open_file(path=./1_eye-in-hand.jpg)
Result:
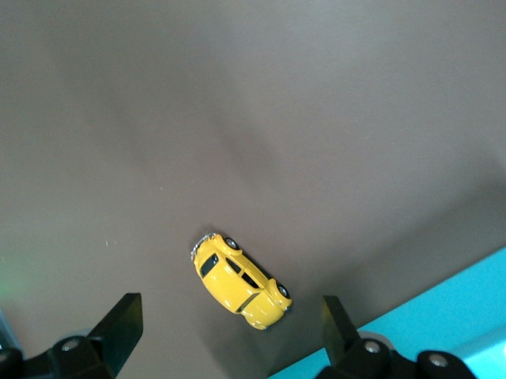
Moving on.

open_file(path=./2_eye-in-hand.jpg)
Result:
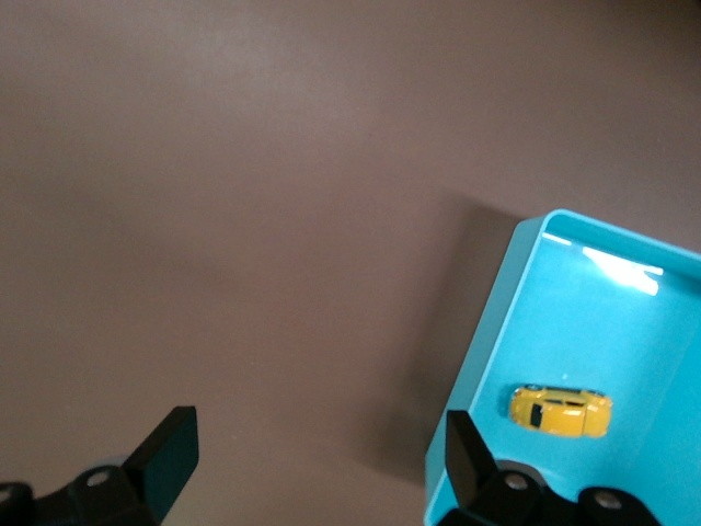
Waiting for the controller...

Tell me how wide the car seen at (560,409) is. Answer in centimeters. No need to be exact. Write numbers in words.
Five centimetres
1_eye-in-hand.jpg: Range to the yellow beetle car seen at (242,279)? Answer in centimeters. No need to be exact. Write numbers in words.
Twenty-eight centimetres
